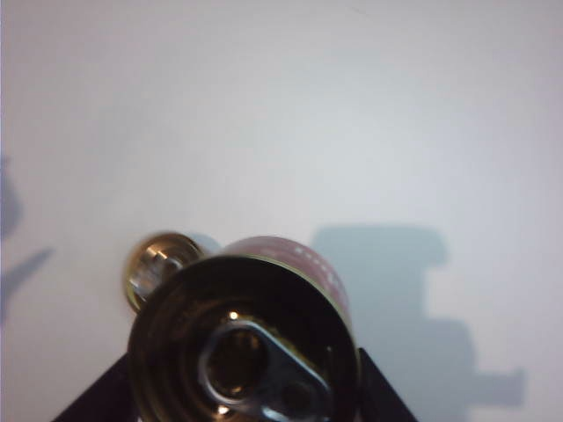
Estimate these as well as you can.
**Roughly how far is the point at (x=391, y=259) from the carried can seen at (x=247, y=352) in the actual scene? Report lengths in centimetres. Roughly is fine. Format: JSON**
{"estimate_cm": 19}

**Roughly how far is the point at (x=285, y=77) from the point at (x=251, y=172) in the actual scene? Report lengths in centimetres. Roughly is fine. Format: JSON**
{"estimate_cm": 8}

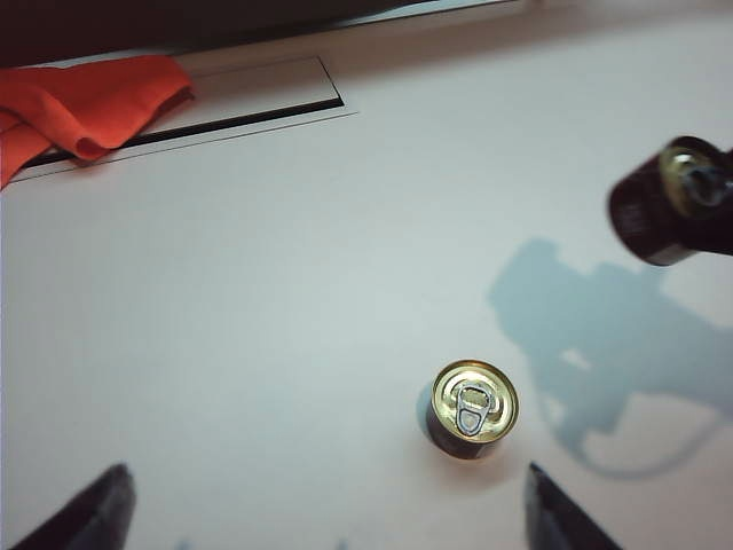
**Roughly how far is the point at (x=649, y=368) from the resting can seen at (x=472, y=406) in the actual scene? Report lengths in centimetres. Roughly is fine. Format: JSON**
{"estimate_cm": 15}

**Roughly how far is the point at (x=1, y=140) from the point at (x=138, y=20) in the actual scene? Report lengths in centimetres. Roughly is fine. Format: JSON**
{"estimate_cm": 18}

